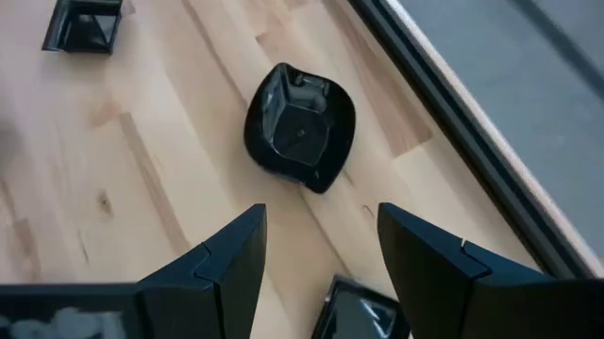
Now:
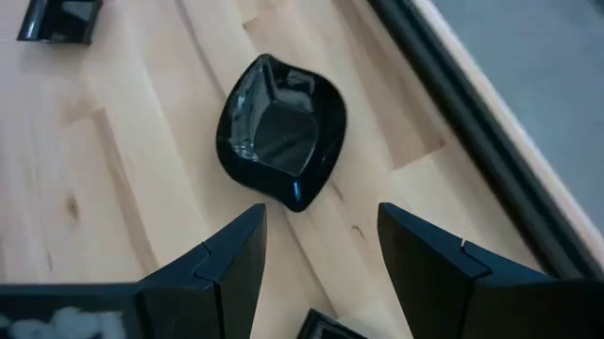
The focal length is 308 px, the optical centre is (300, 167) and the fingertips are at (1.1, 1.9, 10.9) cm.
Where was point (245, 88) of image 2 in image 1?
[267, 91]
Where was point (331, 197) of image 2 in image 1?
[343, 182]
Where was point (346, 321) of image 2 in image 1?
[364, 284]
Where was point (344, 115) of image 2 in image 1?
[354, 113]
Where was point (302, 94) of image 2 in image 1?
[316, 97]
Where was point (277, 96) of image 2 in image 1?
[293, 99]
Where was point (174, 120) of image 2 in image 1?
[198, 121]
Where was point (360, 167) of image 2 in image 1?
[365, 157]
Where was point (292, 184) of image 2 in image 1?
[313, 171]
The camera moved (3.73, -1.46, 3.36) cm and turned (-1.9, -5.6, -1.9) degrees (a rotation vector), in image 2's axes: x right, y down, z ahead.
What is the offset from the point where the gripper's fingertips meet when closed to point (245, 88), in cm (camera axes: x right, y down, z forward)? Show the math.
Match in image 1: (267, 91)
Lens distortion: small
Without the rotation = (267, 91) rotated by (1.9, 5.6, 1.9) degrees = (300, 80)
Shift in x = 300 - 245 = 55 px
Pixels from centre = 300 - 300 = 0 px
Depth = (focal length * move right - pixels from centre * move ahead) / shift = (308 * 3.73 - 0 * 3.36) / 55 = (1148.84 - 0) / 55 = 1148.84 / 55 = 20.9 cm
Right of the camera = (x - centre x) * depth / focal length = (245 - 300) * 20.9 / 308 = -3.7 cm
Down from the camera = (y - centre y) * depth / focal length = (88 - 167) * 20.9 / 308 = -5.4 cm
Offset = (right, down, depth) - fingertips = (-3.7, -5.4, 20.9) - (1.1, 1.9, 10.9) = (-4.8, -7.3, 10.0) cm
Would the fingertips close on that exact spot? no
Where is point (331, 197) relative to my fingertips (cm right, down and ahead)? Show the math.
Match in image 1: (343, 182)
Lens distortion: small
Without the rotation = (343, 182) rotated by (1.9, 5.6, 1.9) degrees = (374, 174)
Shift in x = 374 - 331 = 43 px
Pixels from centre = 374 - 300 = 74 px
Depth = (focal length * move right - pixels from centre * move ahead) / shift = (308 * 3.73 - 74 * 3.36) / 43 = (1148.84 - 248.64) / 43 = 900.2 / 43 = 20.9 cm
Right of the camera = (x - centre x) * depth / focal length = (331 - 300) * 20.9 / 308 = 2.1 cm
Down from the camera = (y - centre y) * depth / focal length = (197 - 167) * 20.9 / 308 = 2.0 cm
Offset = (right, down, depth) - fingertips = (2.1, 2.0, 20.9) - (1.1, 1.9, 10.9) = (1.0, 0.1, 10.0) cm
Would the fingertips close on that exact spot? no
